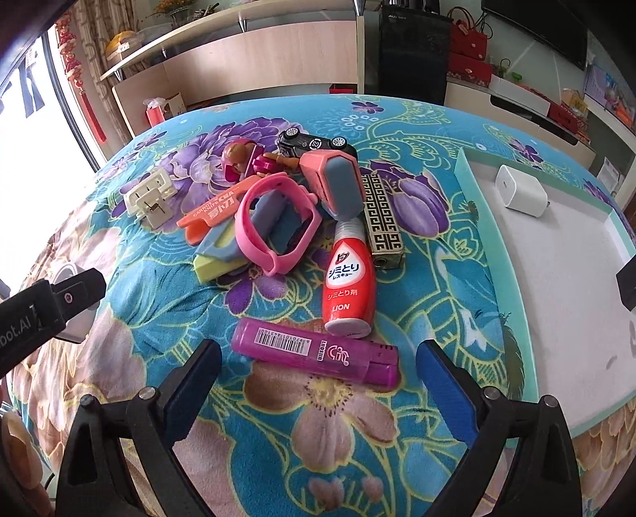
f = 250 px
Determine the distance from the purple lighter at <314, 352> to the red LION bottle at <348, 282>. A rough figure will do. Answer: 4 cm
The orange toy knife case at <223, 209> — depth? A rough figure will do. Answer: 15 cm
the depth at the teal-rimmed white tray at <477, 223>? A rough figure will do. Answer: 15 cm
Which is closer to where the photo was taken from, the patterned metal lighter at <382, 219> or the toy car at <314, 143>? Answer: the patterned metal lighter
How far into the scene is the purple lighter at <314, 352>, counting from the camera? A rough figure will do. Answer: 10 cm
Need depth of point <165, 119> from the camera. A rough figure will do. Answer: 90 cm
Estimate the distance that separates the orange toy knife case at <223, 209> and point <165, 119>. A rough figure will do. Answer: 130 cm
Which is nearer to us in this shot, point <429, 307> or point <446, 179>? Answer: point <429, 307>
